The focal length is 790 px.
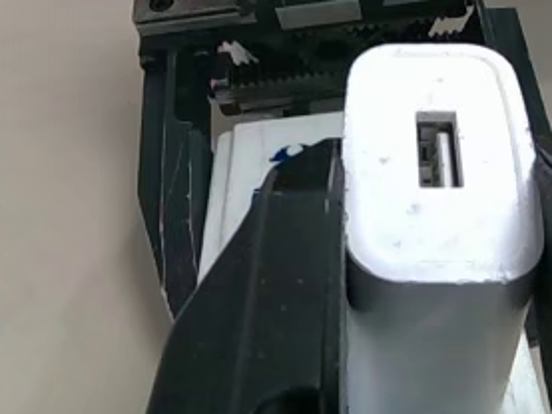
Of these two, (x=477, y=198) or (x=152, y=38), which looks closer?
(x=477, y=198)

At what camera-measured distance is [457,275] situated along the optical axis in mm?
85

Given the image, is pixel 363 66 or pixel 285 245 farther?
pixel 363 66

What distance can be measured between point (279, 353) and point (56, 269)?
0.16m

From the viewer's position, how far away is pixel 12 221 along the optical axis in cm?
22.7

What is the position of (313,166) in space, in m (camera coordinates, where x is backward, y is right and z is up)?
(-0.090, 0.005, 0.005)

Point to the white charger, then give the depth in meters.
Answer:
(439, 233), 0.088 meters

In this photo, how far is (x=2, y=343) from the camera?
200mm

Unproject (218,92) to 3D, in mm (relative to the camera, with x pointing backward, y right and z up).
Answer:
(-199, -14, 29)

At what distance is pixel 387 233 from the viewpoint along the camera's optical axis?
0.293 ft

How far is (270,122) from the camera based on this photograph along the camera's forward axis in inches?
6.94

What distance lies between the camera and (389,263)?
0.09 metres

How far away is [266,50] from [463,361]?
4.44 inches

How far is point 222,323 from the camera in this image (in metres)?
0.07

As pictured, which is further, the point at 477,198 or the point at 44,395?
the point at 44,395

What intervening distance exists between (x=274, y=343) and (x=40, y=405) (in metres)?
0.13

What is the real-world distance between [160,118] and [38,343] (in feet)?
0.20

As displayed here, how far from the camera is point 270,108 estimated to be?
0.668 feet
